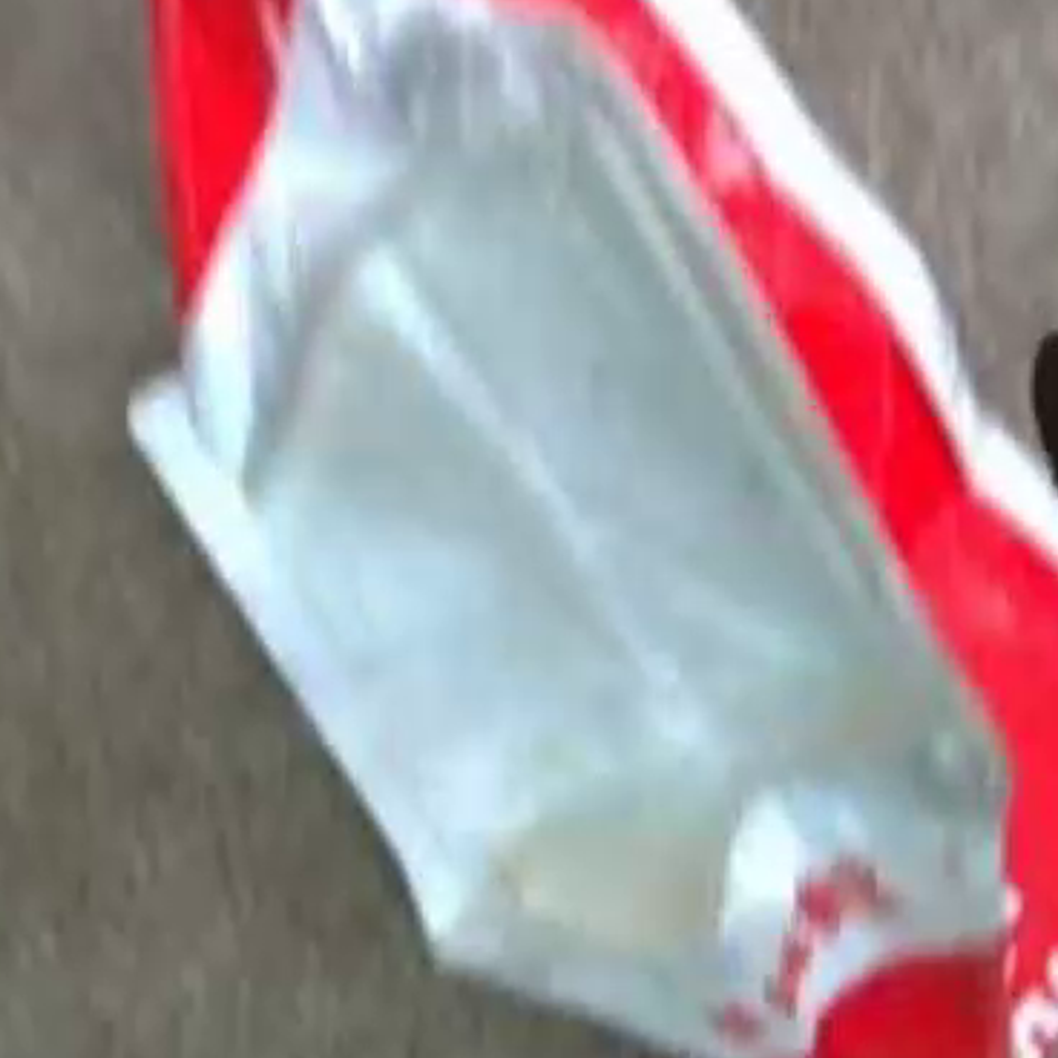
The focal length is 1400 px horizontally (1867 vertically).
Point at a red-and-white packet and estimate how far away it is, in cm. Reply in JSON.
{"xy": [705, 651], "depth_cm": 14.3}
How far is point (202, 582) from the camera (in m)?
0.173
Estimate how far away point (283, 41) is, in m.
0.142
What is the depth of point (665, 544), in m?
0.141
